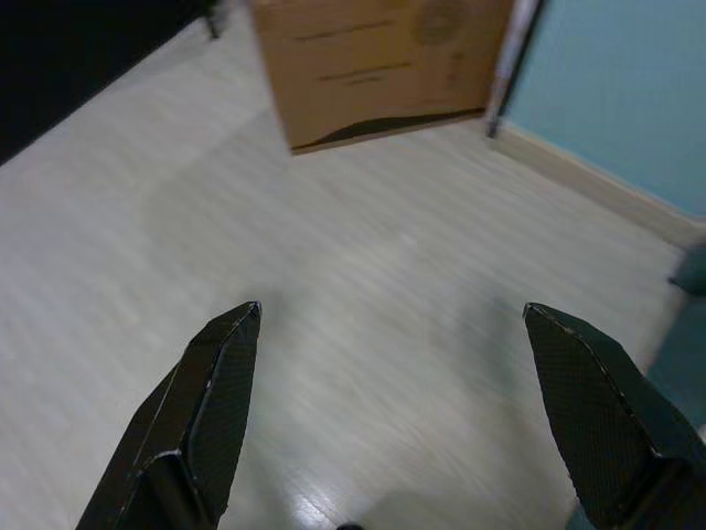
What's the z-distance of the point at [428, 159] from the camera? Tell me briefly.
Approximately 0.920 meters.

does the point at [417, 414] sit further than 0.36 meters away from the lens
Yes

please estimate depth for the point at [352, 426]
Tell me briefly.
Estimated at 0.715 meters.

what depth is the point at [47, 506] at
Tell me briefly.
0.691 meters or so.

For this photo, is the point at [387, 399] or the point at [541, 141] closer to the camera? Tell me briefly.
The point at [387, 399], by the look of it.

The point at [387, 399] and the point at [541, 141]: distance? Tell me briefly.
0.559 meters

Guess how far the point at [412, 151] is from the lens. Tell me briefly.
It's 0.931 meters away.

